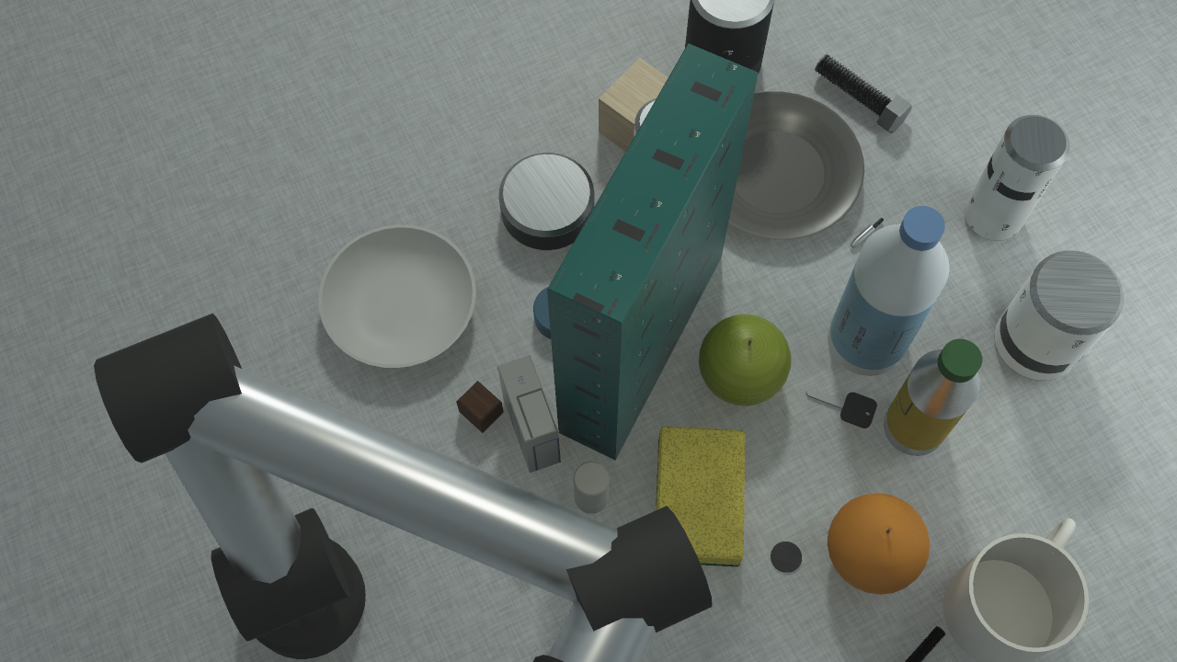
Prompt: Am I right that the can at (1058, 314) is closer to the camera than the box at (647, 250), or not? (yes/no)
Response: No

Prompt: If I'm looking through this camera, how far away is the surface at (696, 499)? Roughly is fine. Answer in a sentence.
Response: The estimated depth of the surface at (696, 499) from the camera is 107 centimeters.

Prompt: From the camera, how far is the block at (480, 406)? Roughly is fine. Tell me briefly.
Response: The scene depth at the block at (480, 406) is 110 centimeters.

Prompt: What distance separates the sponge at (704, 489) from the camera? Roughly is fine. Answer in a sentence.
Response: In this image, the depth of the sponge at (704, 489) is roughly 107 centimeters.

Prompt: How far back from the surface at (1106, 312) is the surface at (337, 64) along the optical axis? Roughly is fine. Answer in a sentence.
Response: The extra depth of the surface at (337, 64) over the surface at (1106, 312) is 22 centimeters.

